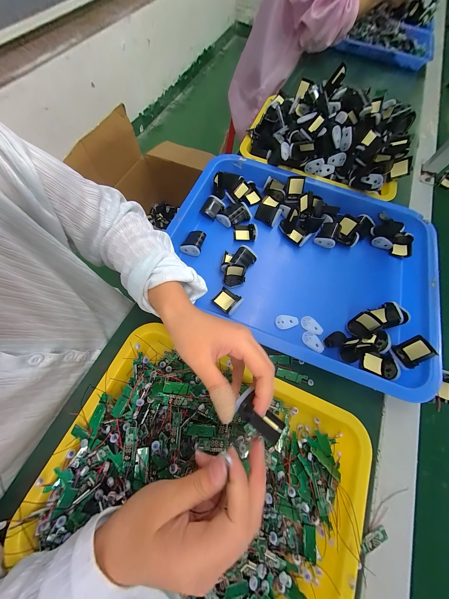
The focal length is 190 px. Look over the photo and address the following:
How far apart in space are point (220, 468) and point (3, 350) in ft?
0.70

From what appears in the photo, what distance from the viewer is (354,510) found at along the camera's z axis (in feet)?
0.67

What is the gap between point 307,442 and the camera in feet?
0.78

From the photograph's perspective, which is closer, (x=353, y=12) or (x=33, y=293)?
(x=33, y=293)

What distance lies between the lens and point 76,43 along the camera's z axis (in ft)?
3.33

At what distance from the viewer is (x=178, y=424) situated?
21.7 centimetres

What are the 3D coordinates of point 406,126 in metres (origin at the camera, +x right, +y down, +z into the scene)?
(0.341, -0.324, 0.357)

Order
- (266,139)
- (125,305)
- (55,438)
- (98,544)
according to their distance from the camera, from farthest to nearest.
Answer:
(266,139) → (125,305) → (55,438) → (98,544)

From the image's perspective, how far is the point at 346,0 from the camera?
491 mm

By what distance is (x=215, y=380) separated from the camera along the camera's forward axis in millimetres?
163

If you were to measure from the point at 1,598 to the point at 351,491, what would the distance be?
0.32 metres

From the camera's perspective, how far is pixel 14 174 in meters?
0.16

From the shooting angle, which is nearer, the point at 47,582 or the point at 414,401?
the point at 47,582

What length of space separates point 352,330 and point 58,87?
1950 millimetres

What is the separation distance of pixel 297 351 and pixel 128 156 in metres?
1.06

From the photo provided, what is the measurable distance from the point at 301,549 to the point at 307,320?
9.97 inches

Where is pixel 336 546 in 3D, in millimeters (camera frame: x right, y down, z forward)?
(116, 255, 198)

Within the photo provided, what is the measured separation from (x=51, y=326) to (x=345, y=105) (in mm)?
584

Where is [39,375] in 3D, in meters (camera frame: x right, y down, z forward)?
(-0.193, 0.079, 0.199)

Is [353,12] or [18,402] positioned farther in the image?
[353,12]

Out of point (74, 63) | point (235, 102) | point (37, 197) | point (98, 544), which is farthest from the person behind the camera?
point (74, 63)

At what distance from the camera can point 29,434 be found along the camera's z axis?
20.8 centimetres

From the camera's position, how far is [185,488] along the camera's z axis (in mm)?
137
